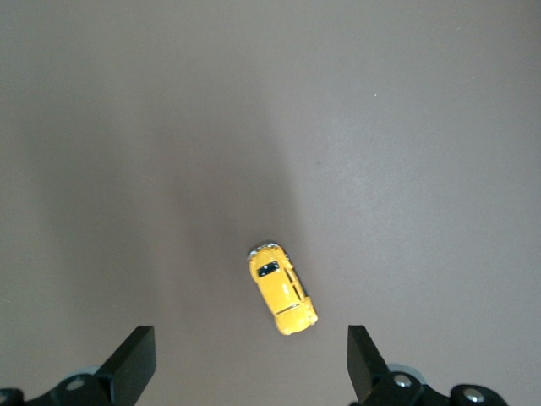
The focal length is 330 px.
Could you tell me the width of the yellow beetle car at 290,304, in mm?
Best guess: 43 mm.
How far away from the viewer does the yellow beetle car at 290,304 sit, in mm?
The camera is 360 mm from the yellow beetle car at 290,304.
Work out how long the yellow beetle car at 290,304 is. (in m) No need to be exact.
About 0.11 m, I think.
